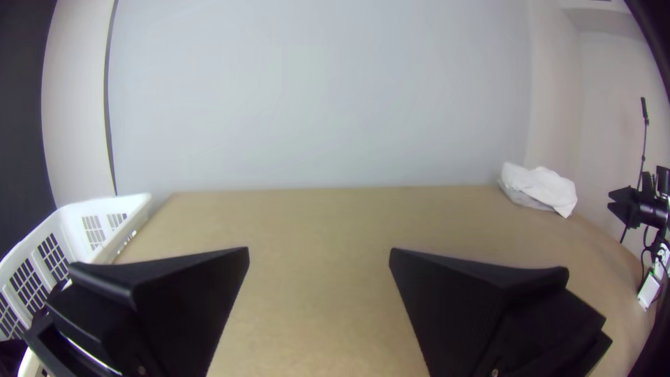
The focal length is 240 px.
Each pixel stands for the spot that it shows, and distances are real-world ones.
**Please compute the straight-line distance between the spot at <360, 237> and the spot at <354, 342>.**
18.6 cm

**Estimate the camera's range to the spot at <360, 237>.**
35.8 cm.

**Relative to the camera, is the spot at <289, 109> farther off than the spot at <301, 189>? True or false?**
True.

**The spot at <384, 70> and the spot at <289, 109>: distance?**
Close to 28.4 cm.

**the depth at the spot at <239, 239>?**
It's roughly 34.2 cm from the lens.

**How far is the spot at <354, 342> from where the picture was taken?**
The depth is 18.7 cm.

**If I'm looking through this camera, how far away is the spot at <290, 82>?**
Roughly 59.8 cm.

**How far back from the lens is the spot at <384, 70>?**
Its depth is about 58.5 cm.

